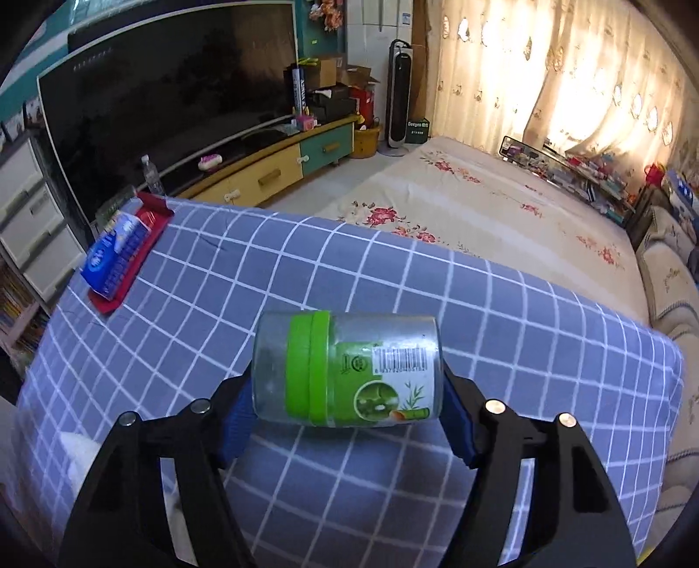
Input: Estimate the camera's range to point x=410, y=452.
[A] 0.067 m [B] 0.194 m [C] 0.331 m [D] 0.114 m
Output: D
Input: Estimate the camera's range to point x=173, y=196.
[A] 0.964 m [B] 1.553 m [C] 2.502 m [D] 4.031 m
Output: A
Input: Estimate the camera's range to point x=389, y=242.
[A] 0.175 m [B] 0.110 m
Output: A
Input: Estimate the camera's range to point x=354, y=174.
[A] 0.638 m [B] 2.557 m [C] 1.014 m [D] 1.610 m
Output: D
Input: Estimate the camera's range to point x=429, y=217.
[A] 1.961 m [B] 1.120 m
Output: B
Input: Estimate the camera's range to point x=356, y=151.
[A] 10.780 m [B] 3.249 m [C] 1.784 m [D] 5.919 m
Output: C
